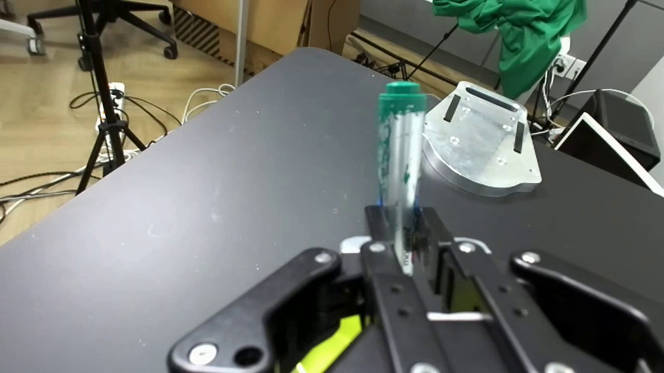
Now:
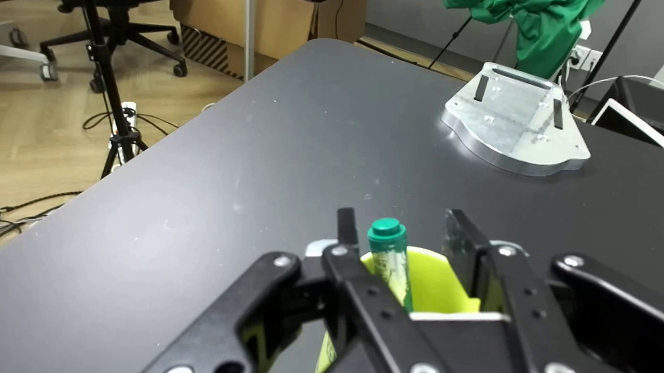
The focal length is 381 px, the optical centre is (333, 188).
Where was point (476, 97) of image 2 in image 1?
[446, 117]
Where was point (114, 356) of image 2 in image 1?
[101, 348]
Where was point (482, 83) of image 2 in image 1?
[454, 103]
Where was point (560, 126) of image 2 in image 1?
[519, 150]
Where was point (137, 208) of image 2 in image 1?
[125, 214]
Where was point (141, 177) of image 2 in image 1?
[129, 184]
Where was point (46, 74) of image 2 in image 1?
[33, 49]
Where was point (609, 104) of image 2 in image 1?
[583, 118]
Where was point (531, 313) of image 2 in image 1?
on the gripper
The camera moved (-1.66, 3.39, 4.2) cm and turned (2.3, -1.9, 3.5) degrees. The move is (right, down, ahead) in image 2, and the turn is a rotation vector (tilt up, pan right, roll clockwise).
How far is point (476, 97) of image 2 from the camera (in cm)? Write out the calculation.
Same point in image 1: (446, 117)
Lens distortion: small
With the camera's turn undone = (446, 117) rotated by (-2.3, 1.9, -3.5) degrees = (455, 125)
Disparity in y = 125 - 97 = 28 px
Pixels from centre = 125 - 188 = -63 px
Depth = (focal length · move down - pixels from centre · move ahead) / disparity = (381 · 3.39 - (-63) · 4.2) / 28 = (1291.59 - (-264.6)) / 28 = 1556.19 / 28 = 55.6 cm
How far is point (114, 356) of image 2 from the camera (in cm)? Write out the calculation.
Same point in image 1: (101, 348)
Lens distortion: small
With the camera's turn undone = (101, 348) rotated by (-2.3, 1.9, -3.5) degrees = (124, 377)
Disparity in y = 377 - 356 = 21 px
Pixels from centre = 377 - 188 = 189 px
Depth = (focal length · move down - pixels from centre · move ahead) / disparity = (381 · 3.39 - 189 · 4.2) / 21 = (1291.59 - 793.8) / 21 = 497.79 / 21 = 23.7 cm
